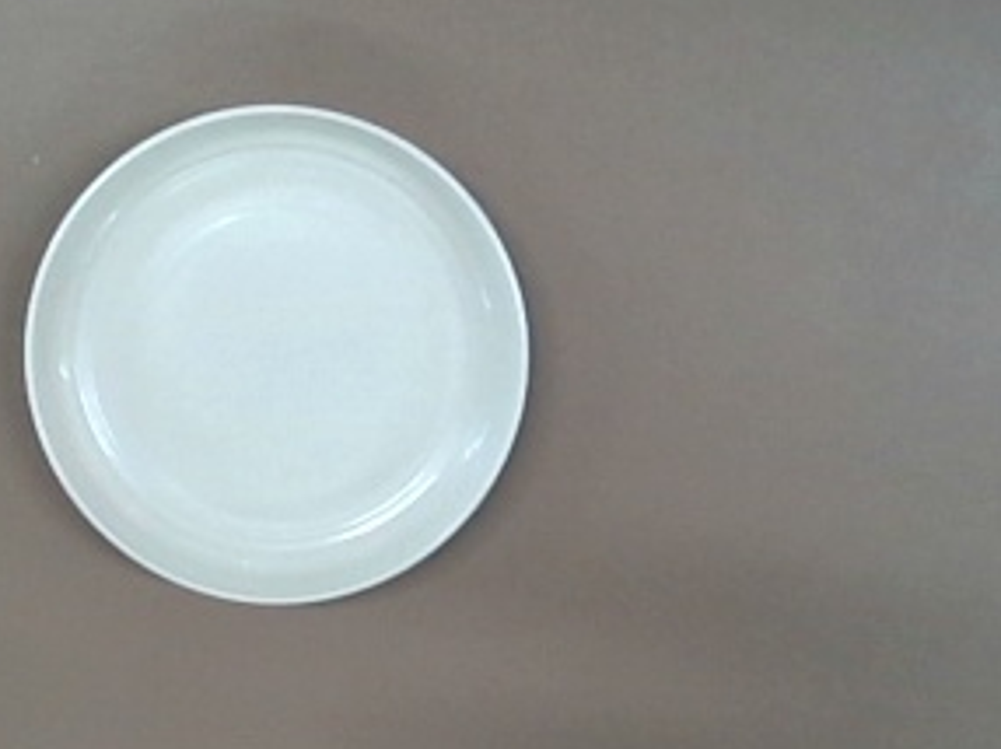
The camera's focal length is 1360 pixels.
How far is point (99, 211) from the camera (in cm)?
52.6
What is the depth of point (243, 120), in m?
0.52
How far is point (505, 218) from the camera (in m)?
0.55
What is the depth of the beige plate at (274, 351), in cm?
53.5
